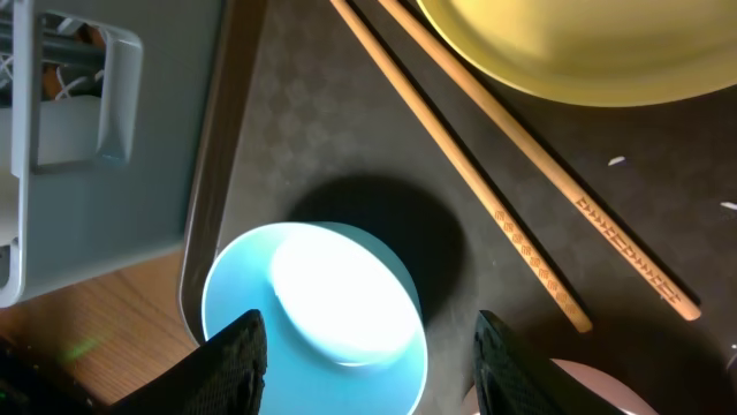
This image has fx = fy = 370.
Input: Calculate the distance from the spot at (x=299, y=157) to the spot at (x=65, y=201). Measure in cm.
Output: 11.0 centimetres
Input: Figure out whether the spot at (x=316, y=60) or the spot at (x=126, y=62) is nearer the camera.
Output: The spot at (x=126, y=62)
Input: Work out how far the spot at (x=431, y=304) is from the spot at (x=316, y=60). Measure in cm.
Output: 14.6 centimetres
